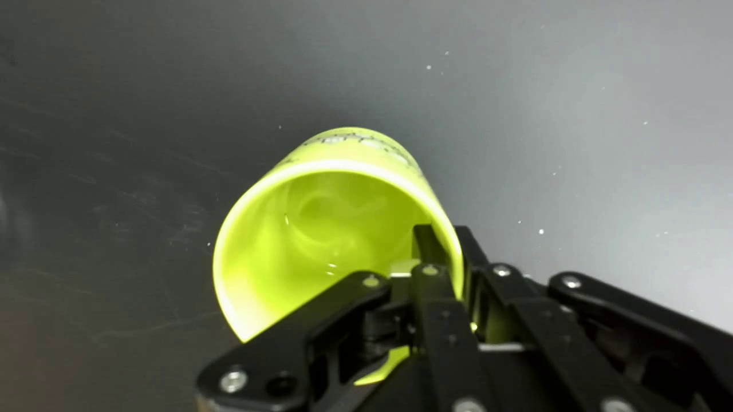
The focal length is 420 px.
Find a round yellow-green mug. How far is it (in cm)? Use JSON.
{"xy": [319, 224], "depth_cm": 23.8}
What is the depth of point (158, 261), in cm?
27.4
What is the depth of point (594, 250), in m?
0.259
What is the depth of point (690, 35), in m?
0.237
